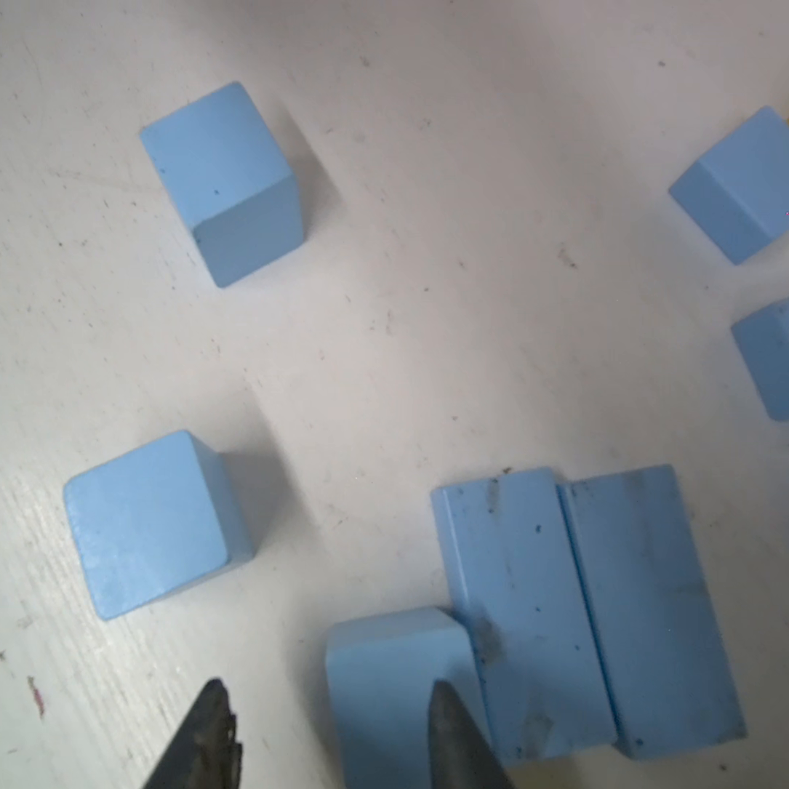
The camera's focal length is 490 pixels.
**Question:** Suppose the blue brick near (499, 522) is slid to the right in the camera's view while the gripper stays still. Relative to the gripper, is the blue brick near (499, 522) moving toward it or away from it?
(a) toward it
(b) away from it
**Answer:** b

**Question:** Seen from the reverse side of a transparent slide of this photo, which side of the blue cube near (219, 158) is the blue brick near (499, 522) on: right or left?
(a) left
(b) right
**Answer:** a

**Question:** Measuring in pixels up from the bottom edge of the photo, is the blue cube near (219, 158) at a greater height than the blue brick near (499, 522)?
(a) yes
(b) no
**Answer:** a

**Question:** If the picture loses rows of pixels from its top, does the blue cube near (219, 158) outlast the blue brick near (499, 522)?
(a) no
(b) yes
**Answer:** a

